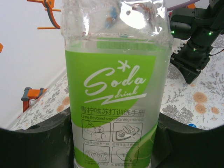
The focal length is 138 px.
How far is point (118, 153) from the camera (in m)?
0.079
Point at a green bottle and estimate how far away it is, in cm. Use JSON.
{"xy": [113, 91], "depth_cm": 6.6}
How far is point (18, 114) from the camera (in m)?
0.593
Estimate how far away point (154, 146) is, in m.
0.086
